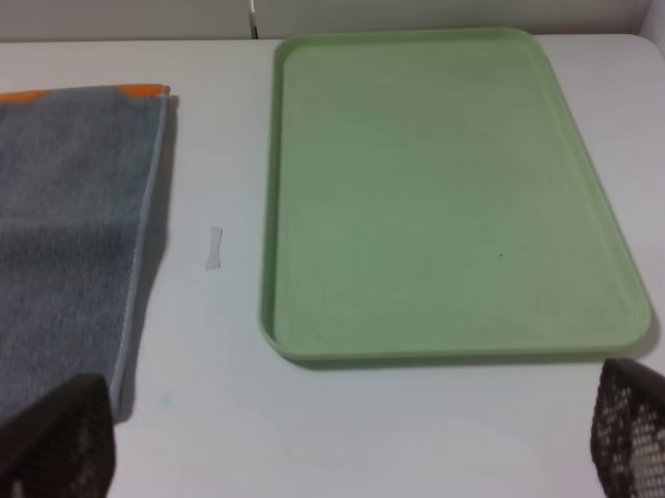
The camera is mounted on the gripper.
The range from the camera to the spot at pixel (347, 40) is 25.2 in.
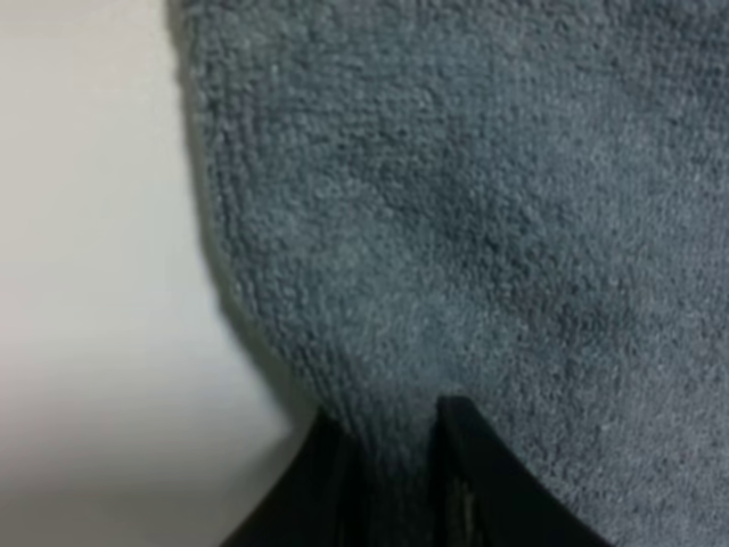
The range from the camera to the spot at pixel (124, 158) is 4.0 in.
